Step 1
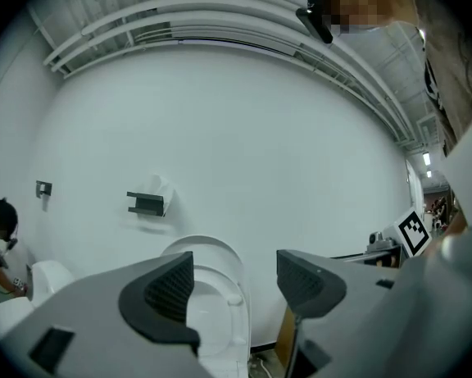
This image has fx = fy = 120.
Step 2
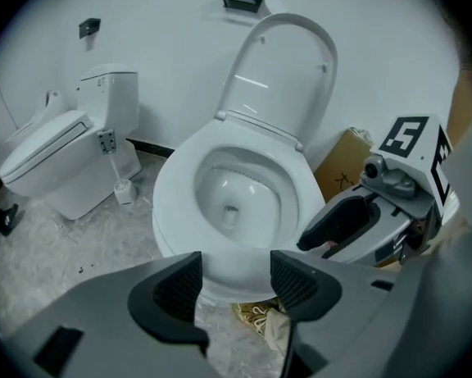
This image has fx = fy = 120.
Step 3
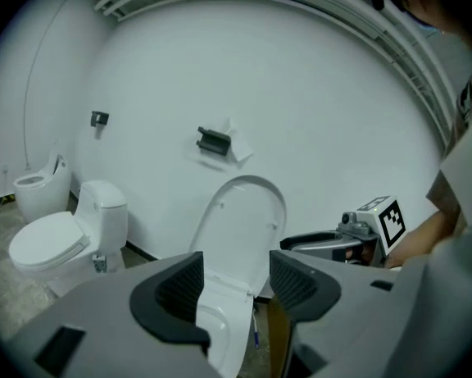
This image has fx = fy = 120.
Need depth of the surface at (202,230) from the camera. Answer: 21.8 in.
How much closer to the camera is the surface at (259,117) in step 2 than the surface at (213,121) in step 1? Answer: 9.0 in.
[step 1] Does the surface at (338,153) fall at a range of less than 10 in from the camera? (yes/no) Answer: No.
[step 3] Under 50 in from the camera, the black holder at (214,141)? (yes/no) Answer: Yes.
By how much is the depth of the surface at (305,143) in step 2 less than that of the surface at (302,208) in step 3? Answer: 10.3 in.
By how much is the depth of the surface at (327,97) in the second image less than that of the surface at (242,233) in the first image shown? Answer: 10.9 in.
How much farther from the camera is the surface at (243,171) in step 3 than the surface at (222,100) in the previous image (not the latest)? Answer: 10.6 in.
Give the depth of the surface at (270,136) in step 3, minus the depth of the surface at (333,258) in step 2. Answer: 23.0 in.
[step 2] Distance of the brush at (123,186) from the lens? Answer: 20.8 in.
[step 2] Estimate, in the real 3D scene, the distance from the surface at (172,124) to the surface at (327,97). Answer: 33.9 in.
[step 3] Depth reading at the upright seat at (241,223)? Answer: 21.6 in.
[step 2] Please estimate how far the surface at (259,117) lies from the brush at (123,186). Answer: 29.4 in.
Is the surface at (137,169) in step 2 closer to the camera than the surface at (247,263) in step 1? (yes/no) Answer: No.
